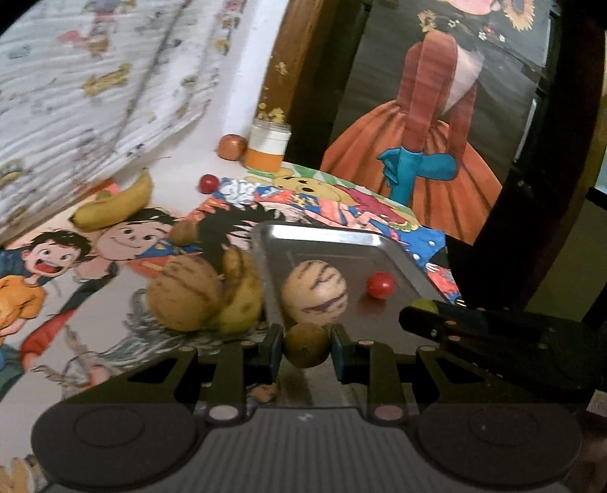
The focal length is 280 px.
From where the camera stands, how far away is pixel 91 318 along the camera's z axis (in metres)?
0.157

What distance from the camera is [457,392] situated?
0.063 m

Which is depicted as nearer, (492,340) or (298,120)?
(492,340)

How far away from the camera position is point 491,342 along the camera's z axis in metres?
0.119

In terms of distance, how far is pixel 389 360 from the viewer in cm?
8.7

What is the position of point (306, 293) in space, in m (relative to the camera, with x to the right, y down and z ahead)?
(0.000, 0.022, 0.205)

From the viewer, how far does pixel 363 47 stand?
0.639m

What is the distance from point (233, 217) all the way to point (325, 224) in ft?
0.431

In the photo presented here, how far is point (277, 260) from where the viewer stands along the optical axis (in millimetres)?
300

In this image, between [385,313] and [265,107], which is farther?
[265,107]

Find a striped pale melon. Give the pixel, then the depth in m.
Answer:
(314,292), 0.204 m

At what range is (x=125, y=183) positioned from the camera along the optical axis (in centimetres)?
34.2

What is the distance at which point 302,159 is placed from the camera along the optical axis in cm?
85.0

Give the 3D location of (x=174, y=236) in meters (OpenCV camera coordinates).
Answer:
(-0.132, -0.026, 0.260)

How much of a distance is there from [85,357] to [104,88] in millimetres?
265

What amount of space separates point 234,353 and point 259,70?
666 millimetres

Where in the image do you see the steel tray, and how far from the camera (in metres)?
(323,231), 0.366 metres

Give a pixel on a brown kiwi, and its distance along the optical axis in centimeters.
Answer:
(306, 344), 12.6 centimeters

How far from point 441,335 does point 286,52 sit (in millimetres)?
648

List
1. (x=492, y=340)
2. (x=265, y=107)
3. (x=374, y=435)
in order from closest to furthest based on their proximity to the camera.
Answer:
(x=374, y=435) < (x=492, y=340) < (x=265, y=107)

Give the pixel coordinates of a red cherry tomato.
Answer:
(380, 284)
